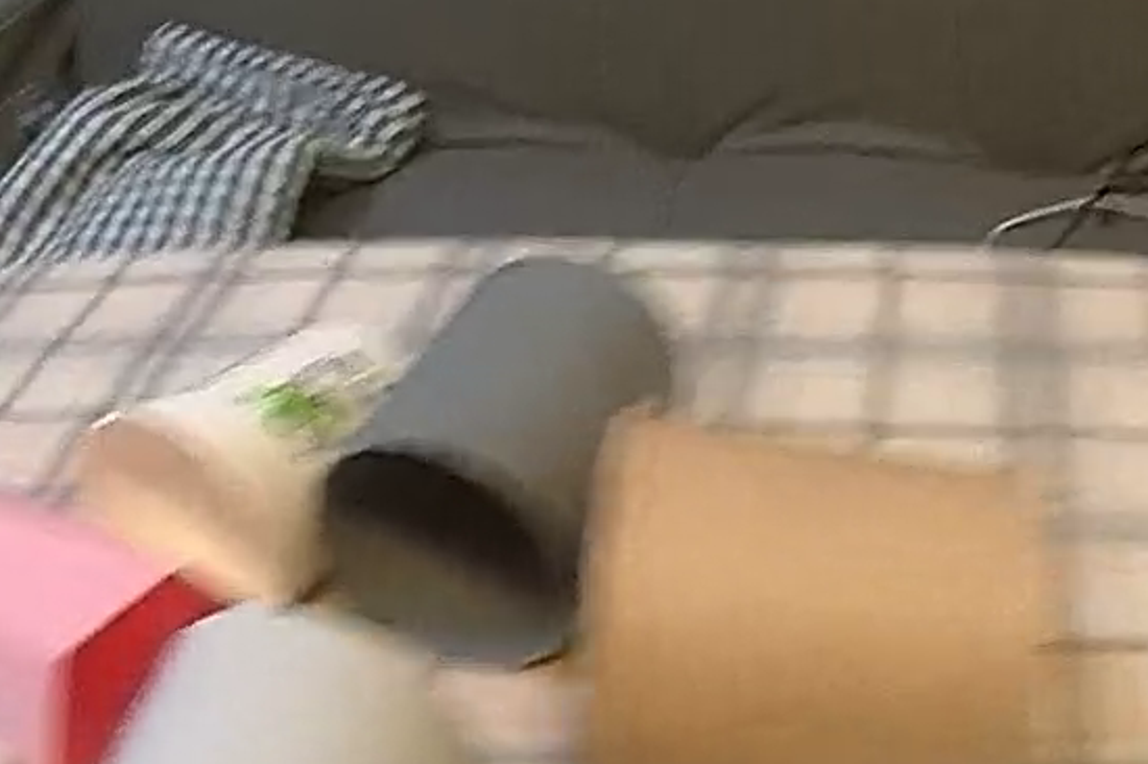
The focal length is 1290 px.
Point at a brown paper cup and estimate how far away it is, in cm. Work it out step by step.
Location: (808, 627)
Edge pixels: (583, 611), (1046, 611)
Apparent span = 1046 - 583 = 463 px
True span ≈ 8.9 cm
Distance = focal length * true span / apparent span = 1290 * 8.9 / 463 = 24.8 cm
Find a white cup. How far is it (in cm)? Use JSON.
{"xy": [205, 476], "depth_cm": 29.9}
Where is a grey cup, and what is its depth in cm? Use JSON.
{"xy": [414, 560], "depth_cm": 34.0}
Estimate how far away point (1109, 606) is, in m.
0.325
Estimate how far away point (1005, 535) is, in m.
0.245
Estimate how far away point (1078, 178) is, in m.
0.944
